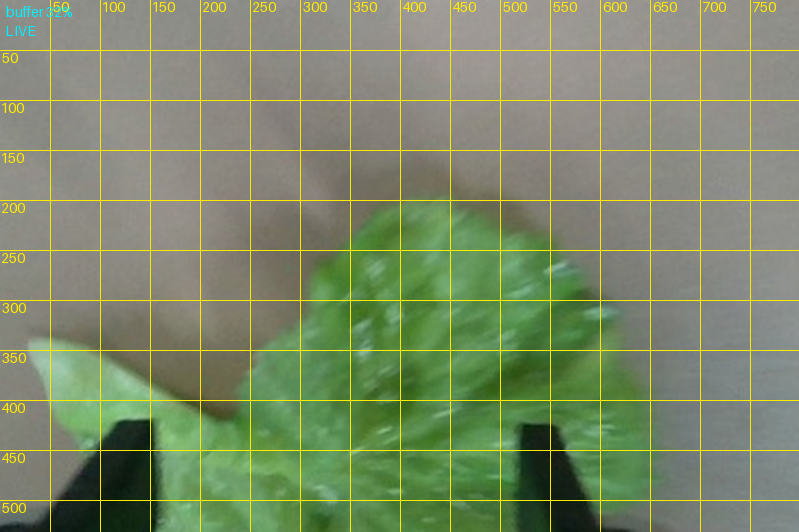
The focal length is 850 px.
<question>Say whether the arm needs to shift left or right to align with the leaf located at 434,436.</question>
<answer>right</answer>
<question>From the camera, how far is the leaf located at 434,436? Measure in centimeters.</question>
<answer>22.8</answer>
